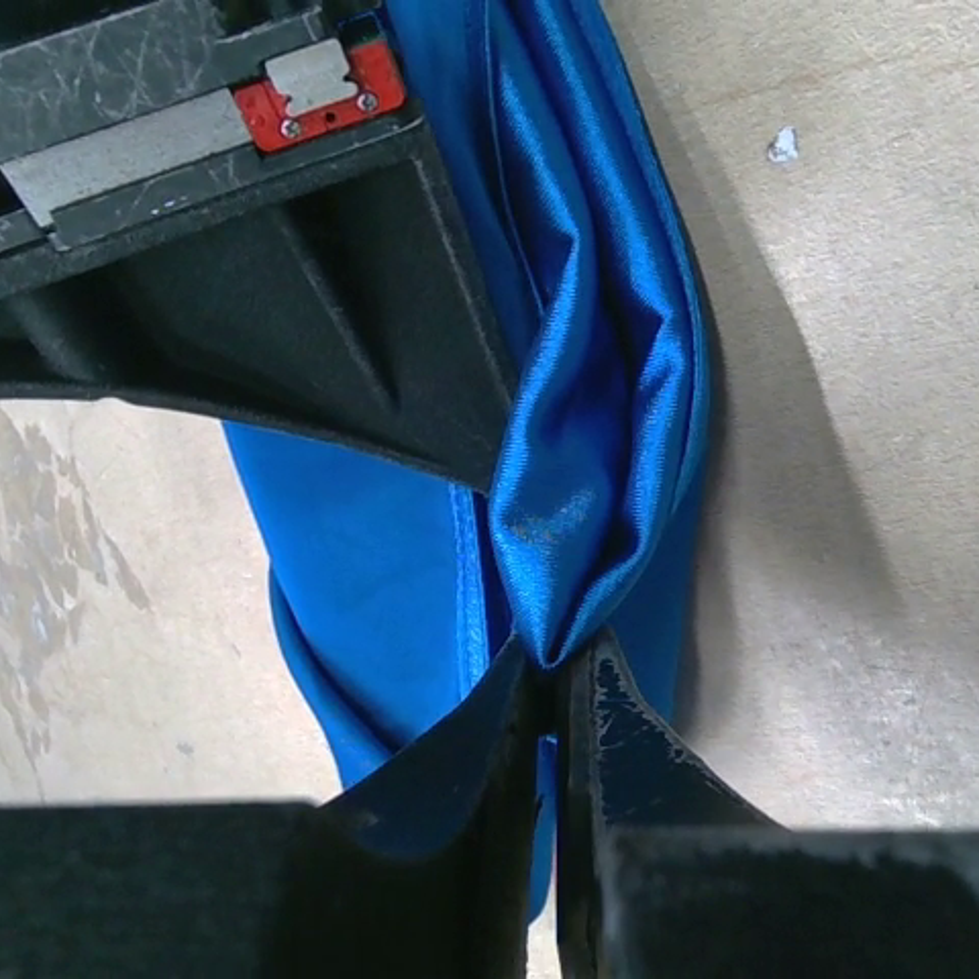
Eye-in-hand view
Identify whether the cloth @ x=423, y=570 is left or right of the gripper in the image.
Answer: left
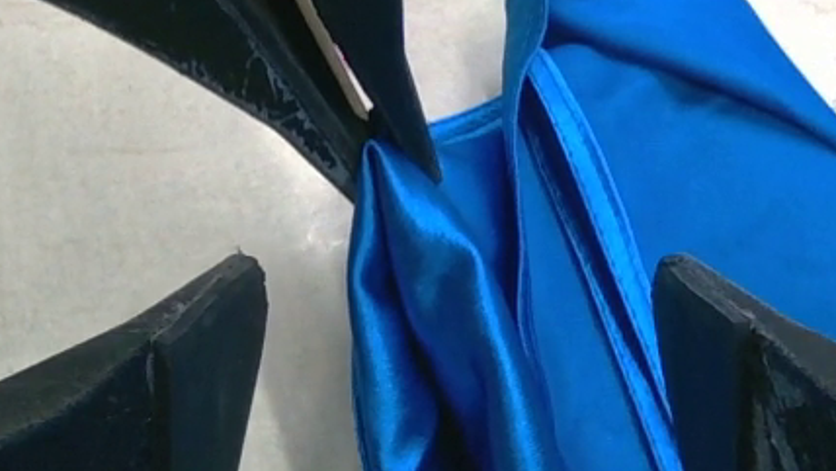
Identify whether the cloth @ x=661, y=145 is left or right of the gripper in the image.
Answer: right
